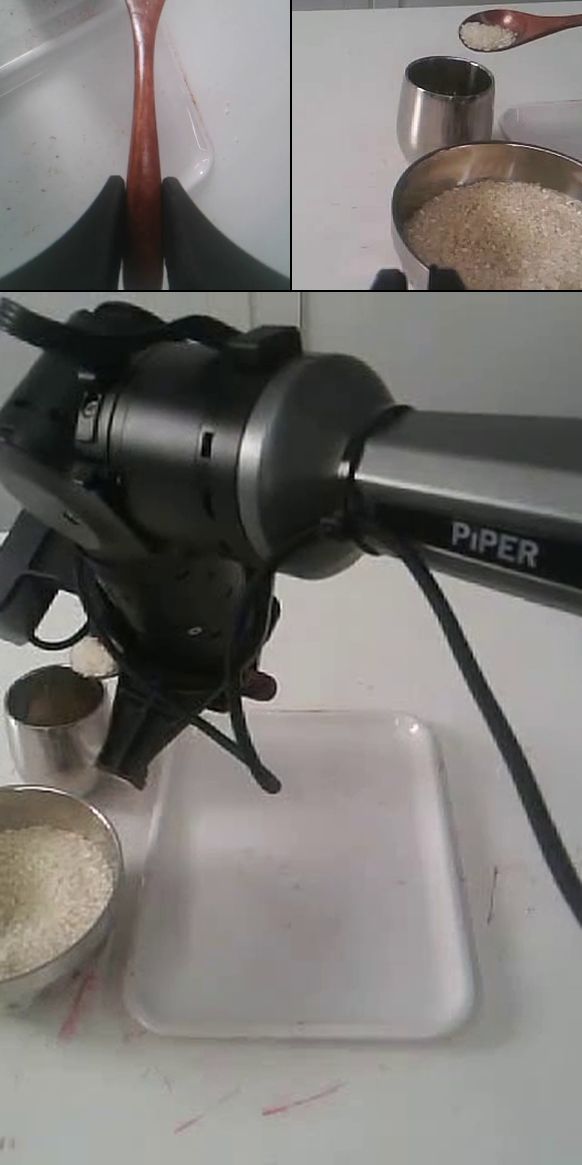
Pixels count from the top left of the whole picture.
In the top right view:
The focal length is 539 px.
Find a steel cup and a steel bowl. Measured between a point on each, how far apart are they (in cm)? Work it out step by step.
Steel cup: pixel (448, 111), depth ≈ 43.4 cm
Steel bowl: pixel (521, 159), depth ≈ 41.9 cm
Offset in the image plane ≈ 6.7 cm
Depth offset = 43.4 - 41.9 = 1.5 cm
Straight-line distance = sqrt(offset in the image plane^2 + depth offset^2) = sqrt(6.7^2 + 1.5^2) = 6.9 cm
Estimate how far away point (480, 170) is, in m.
0.42
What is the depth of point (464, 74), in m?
0.49
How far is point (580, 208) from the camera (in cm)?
39.9
